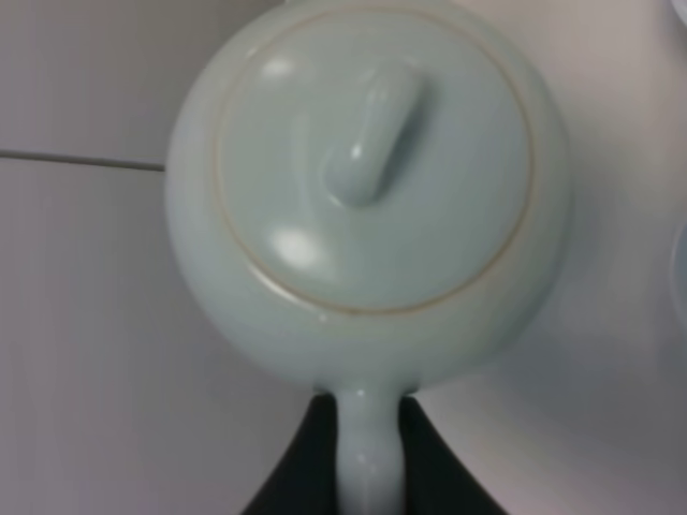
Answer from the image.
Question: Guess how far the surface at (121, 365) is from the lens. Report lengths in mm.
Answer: 377

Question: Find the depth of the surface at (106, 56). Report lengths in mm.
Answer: 429

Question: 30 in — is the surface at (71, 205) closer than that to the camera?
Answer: Yes.

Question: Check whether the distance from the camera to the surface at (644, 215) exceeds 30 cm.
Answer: No.

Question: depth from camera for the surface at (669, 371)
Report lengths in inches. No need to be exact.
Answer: 8

